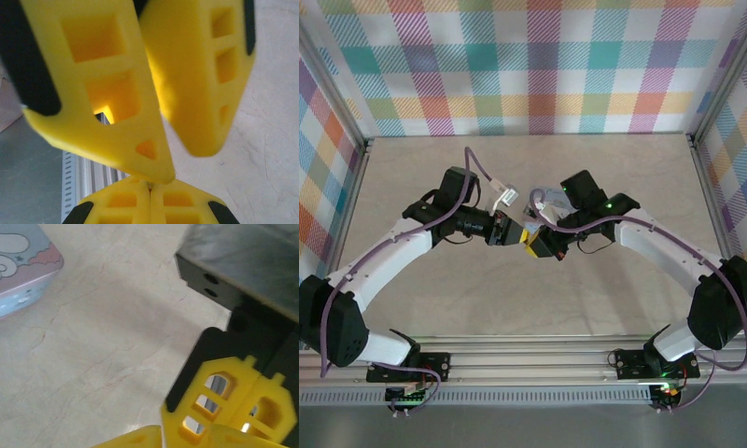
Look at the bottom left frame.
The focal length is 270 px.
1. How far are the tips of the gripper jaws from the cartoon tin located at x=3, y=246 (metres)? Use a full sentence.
The separation between the fingertips and the cartoon tin located at x=3, y=246 measures 0.23 metres.
